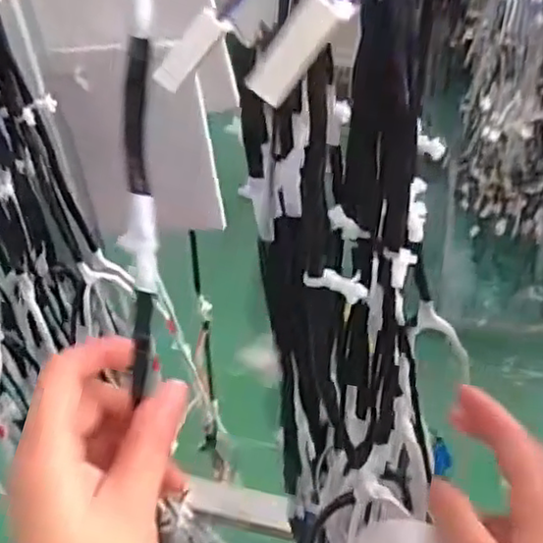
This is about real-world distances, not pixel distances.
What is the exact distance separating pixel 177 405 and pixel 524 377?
1.85 m

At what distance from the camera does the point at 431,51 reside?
2715 mm

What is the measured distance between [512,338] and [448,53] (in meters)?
1.27

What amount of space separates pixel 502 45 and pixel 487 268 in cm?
86.5

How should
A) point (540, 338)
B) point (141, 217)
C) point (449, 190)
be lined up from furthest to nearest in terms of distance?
point (449, 190), point (540, 338), point (141, 217)

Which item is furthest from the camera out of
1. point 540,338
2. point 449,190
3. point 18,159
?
point 449,190

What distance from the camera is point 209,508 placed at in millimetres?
1062

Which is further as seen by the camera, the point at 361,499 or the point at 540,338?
the point at 540,338

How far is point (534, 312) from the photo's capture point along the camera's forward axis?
1.96 meters

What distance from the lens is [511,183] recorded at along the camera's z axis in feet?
6.32

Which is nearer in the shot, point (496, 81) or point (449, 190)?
point (496, 81)

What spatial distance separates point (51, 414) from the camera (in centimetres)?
27.5

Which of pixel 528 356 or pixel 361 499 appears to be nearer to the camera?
pixel 361 499

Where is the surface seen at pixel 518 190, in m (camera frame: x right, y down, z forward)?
(0.694, -0.228, 1.923)

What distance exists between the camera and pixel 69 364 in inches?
11.42

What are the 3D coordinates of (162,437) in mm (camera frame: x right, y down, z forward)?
(-49, 74, 291)

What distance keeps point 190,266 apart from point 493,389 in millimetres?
1372

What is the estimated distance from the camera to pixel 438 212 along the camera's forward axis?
2.54 m

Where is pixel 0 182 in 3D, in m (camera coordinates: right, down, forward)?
(-0.223, -0.074, 0.542)

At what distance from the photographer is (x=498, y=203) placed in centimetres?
198.9

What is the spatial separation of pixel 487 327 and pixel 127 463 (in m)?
1.90

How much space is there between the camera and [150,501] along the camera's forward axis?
278 millimetres

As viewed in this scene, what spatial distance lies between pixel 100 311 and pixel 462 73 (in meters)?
2.44
